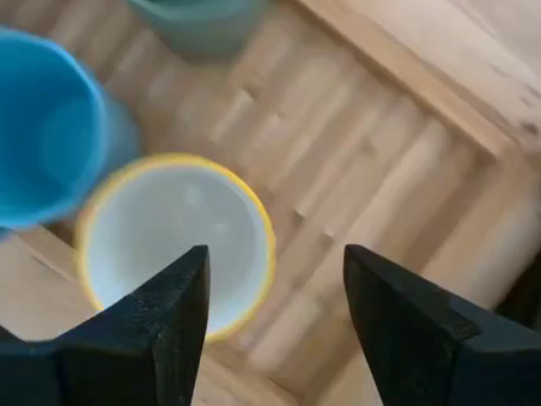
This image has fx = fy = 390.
### If the screen darkens row by row starting at the top, which of the yellow-rimmed white mug at pixel (174, 203) or the green mug at pixel (201, 10) goes dark first?
The green mug.

### To slide the yellow-rimmed white mug at pixel (174, 203) away from the centre of the photo, which side of it should you push on, right or left?
Right.

### If the image is turned a quarter turn clockwise, does the green mug at pixel (201, 10) end up higher or lower than the blue mug at pixel (25, 134)?
Lower.

### If the picture were mirrored top-to-bottom, would the yellow-rimmed white mug at pixel (174, 203) then sit nearer the bottom edge than the green mug at pixel (201, 10)?
No.

### If you stood in front of the camera looking at it, would the blue mug at pixel (25, 134) be on your right?
Yes.

